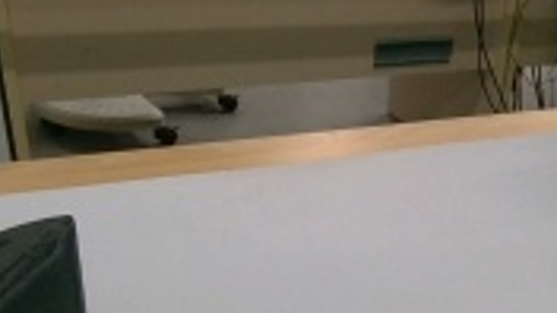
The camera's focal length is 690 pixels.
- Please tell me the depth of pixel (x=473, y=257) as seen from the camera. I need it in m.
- 0.35 m
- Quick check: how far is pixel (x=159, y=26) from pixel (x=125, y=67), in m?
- 0.11 m
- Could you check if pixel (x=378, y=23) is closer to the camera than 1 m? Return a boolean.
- false
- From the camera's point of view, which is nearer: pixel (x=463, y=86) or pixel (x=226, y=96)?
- pixel (x=463, y=86)
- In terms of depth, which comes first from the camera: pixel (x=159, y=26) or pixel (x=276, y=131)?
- pixel (x=159, y=26)
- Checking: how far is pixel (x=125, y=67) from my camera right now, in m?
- 1.46 m
